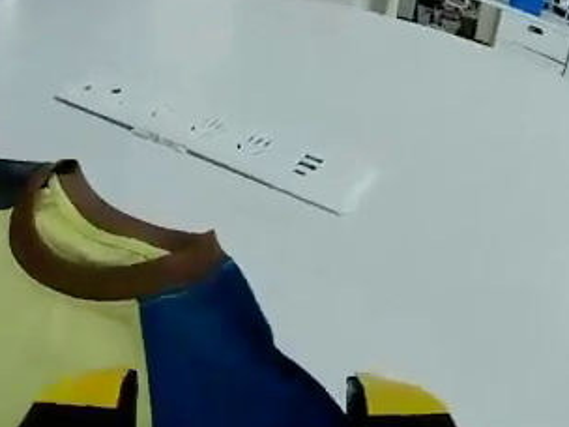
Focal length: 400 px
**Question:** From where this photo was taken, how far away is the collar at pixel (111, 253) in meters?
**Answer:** From the viewpoint of this photo, the collar at pixel (111, 253) is 0.184 m away.

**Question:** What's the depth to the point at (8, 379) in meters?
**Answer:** The estimated depth of the point at (8, 379) from the camera is 0.126 m.

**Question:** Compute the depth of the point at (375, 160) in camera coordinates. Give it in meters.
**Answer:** As far as I can tell, the point at (375, 160) is 0.285 m from the camera.

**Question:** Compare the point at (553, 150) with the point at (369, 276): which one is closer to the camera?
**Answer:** Looking at the point at (553, 150) and the point at (369, 276), what sits nearer the lens is the point at (369, 276).

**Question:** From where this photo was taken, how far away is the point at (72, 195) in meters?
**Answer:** The point at (72, 195) sits 0.213 m from the camera.

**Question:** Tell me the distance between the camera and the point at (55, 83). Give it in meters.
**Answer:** The estimated depth of the point at (55, 83) from the camera is 0.355 m.

